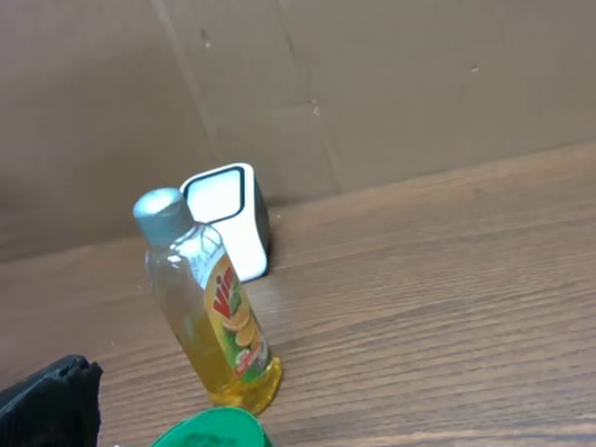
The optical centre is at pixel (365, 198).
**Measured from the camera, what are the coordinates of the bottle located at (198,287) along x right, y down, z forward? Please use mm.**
-104, 55, 315

